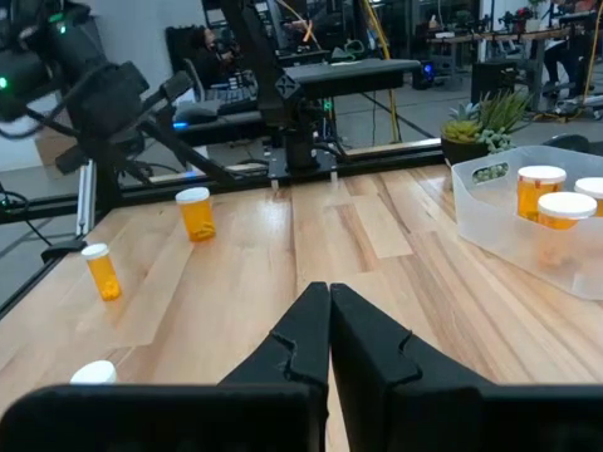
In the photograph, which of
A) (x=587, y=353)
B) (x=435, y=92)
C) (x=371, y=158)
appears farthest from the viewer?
(x=435, y=92)

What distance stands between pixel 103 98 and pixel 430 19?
4.82 metres

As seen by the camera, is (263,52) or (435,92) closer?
(263,52)

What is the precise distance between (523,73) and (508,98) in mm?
3952

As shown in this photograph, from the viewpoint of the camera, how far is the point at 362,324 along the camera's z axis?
80 millimetres

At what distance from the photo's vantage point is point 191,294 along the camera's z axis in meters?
0.43

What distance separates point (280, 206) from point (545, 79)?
13.581 ft

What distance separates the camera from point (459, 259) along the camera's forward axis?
0.43 meters

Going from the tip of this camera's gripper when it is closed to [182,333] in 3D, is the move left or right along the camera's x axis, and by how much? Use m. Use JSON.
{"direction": "left", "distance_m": 0.116}

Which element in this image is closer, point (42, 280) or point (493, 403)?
point (493, 403)

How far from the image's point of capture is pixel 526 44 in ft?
12.70

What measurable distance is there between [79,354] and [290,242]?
0.26 meters

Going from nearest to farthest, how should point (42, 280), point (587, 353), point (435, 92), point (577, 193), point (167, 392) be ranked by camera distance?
point (167, 392), point (587, 353), point (577, 193), point (42, 280), point (435, 92)

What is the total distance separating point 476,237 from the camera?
17.88 inches

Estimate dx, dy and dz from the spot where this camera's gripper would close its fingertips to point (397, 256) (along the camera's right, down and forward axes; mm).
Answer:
(98, 15, 345)

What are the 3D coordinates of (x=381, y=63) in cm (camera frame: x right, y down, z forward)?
(23.5, -48.1, 121.3)

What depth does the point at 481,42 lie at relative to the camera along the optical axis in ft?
14.47

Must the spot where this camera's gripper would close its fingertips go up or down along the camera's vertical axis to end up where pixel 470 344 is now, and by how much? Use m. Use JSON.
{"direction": "down", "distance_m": 0.072}

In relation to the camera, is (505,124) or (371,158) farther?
(371,158)

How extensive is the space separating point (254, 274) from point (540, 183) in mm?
319

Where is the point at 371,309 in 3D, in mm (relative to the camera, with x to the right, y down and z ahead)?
(15, 18, 88)

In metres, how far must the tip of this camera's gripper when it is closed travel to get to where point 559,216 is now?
0.33

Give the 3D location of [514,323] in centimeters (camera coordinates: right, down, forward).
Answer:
(17.1, 7.9, 33.1)

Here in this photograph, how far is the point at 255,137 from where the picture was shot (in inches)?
44.85

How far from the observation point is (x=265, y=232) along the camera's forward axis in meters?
0.56

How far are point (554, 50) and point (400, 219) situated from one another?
4145 mm

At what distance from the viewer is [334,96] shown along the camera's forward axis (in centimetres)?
111.9
